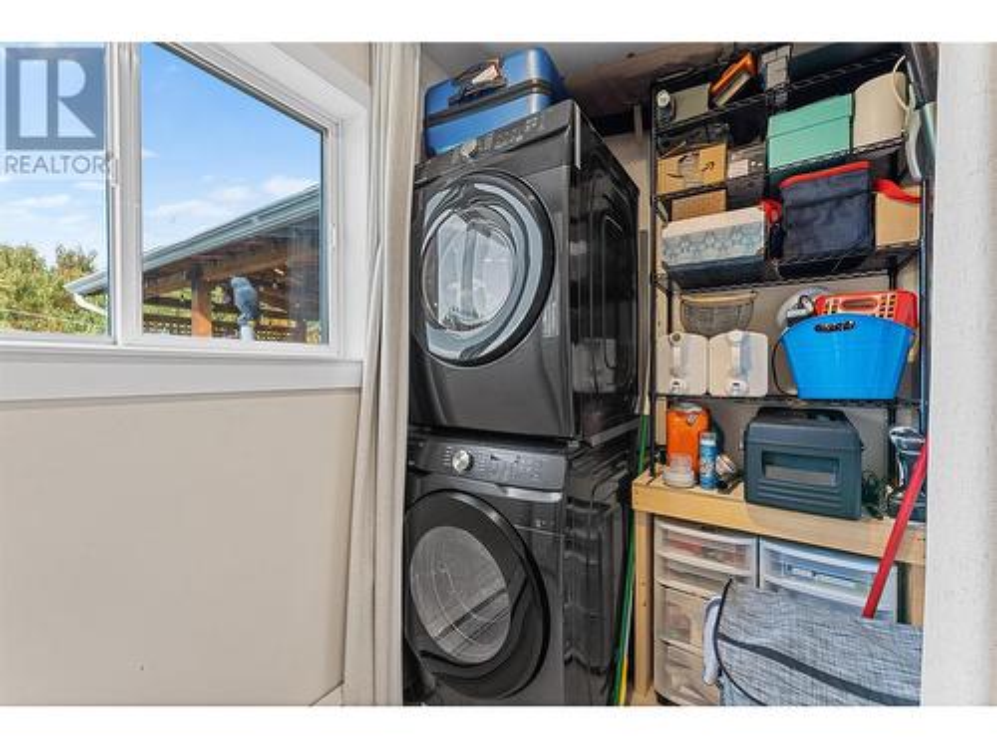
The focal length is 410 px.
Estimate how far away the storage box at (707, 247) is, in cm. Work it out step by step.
Edges: (660, 247), (766, 247)
Real size ~ 36.5 cm
Size in pixels = 766 - 660 = 106 px
Distance from the camera = focal length * real size / size in pixels = 410 * 36.5 / 106 = 141.2 cm
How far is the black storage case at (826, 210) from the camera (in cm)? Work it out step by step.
Edges: (830, 167), (830, 270)
Real size ~ 32.5 cm
Size in pixels = 270 - 167 = 103 px
Distance from the camera = focal length * real size / size in pixels = 410 * 32.5 / 103 = 129.4 cm
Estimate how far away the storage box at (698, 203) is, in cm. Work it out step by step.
Edges: (669, 211), (727, 199)
Real size ~ 21.7 cm
Size in pixels = sqrt((727 - 669)**2 + (211 - 199)**2) = 59 px
Distance from the camera = focal length * real size / size in pixels = 410 * 21.7 / 59 = 150.8 cm
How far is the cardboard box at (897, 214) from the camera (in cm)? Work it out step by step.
Edges: (903, 188), (902, 246)
Real size ~ 17.5 cm
Size in pixels = sqrt((903 - 902)**2 + (246 - 188)**2) = 58 px
Distance from the camera = focal length * real size / size in pixels = 410 * 17.5 / 58 = 123.7 cm
